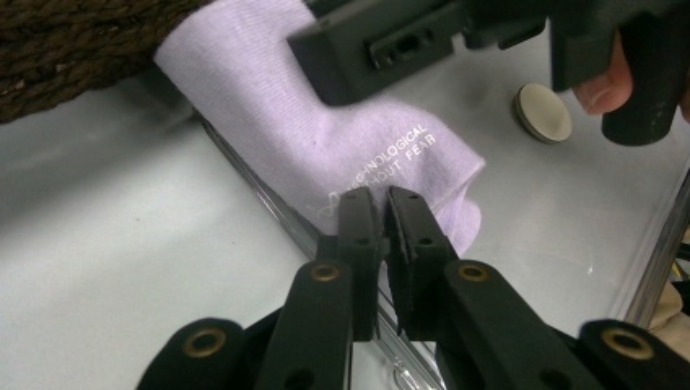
Operator: closer to camera: point x=209, y=145 or point x=671, y=369?
Robot: point x=671, y=369
Operator: the depth at point x=493, y=96?
Robot: 184 millimetres
Operator: For this image, determine the depth of point x=401, y=233.
Robot: 72 millimetres
Operator: Please verify whether the lens is less than 140 millimetres from point x=186, y=252. True or false?
Robot: true
Operator: From the camera's point of view, is point x=218, y=264 more than 50 millimetres away? True or false?
Robot: true
Operator: Is point x=331, y=98 at less than 40 millimetres from the camera? True or false?
Robot: false
Operator: Measure the straight-line distance from point x=493, y=96 to point x=331, y=98.
Robot: 126 millimetres
